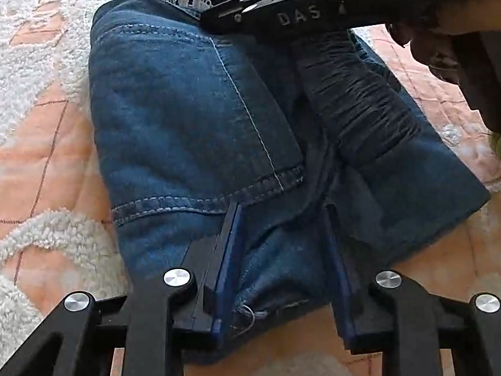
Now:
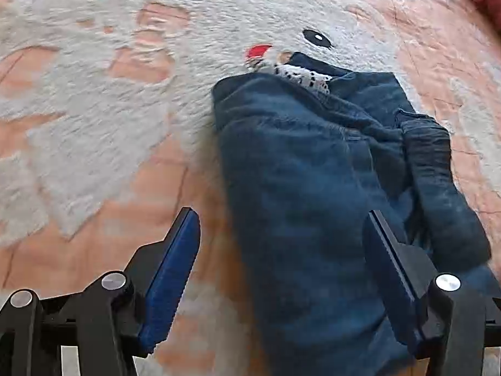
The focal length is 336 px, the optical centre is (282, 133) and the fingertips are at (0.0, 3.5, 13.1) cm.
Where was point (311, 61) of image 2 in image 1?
out of view
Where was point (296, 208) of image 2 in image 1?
[152, 109]
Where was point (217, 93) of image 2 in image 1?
[92, 26]
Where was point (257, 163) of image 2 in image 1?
[110, 70]
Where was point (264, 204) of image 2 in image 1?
[117, 108]
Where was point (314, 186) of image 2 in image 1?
[173, 86]
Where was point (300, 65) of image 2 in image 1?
out of view
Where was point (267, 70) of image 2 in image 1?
out of view
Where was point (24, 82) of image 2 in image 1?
out of view
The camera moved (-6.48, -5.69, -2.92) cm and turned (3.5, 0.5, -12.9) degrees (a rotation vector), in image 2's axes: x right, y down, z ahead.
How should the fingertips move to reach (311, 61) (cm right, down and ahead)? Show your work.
Match in image 1: out of view, so can't triangulate
Estimated depth ≈ 27.3 cm
Right of the camera ≈ 2.4 cm
Down from the camera ≈ -6.0 cm
Offset = (right, down, depth) - fingertips = (2.4, -6.0, 27.3) - (0.0, 3.5, 13.1) = (2.4, -9.5, 14.2) cm
Between the fingers? no
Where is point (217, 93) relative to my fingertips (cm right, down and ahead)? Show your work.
Match in image 1: (92, 26)
Lens distortion: too large to triangulate
Estimated depth ≈ 21.7 cm
Right of the camera = (x - centre x) · depth / focal length = (217 - 282) · 21.7 / 336 = -4.2 cm
Down from the camera = (y - centre y) · depth / focal length = (93 - 133) · 21.7 / 336 = -2.6 cm
Offset = (right, down, depth) - fingertips = (-4.2, -2.6, 21.7) - (0.0, 3.5, 13.1) = (-4.2, -6.1, 8.6) cm
Between the fingers? no
